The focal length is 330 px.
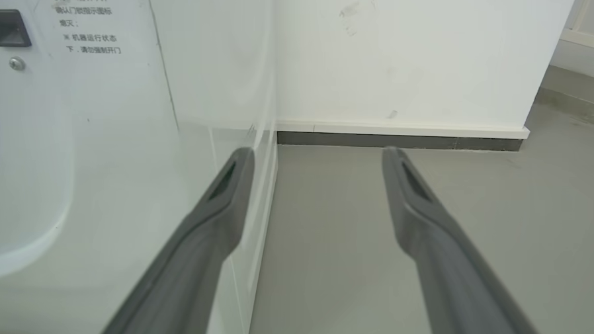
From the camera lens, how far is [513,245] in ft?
2.126

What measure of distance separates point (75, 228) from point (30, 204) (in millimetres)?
57

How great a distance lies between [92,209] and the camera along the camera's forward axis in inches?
10.05

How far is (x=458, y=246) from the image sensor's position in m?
0.073

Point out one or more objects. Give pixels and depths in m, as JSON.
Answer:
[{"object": "white wall", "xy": [407, 16], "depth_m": 0.707}]

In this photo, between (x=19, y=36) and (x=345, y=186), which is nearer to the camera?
(x=19, y=36)

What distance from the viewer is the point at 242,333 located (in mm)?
459

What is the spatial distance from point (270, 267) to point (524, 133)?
74.5cm

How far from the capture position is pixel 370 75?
2.621 ft

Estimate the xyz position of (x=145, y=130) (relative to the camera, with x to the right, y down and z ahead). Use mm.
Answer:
(-94, -23, 207)

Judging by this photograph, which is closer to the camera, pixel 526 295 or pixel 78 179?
pixel 78 179

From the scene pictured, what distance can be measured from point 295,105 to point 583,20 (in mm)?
1138

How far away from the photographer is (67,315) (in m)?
0.367

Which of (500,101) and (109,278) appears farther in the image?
(500,101)

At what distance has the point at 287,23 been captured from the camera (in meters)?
0.749

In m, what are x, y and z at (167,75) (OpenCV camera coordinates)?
(-0.075, -0.053, 0.187)

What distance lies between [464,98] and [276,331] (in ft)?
2.262

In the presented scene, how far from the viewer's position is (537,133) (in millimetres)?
965
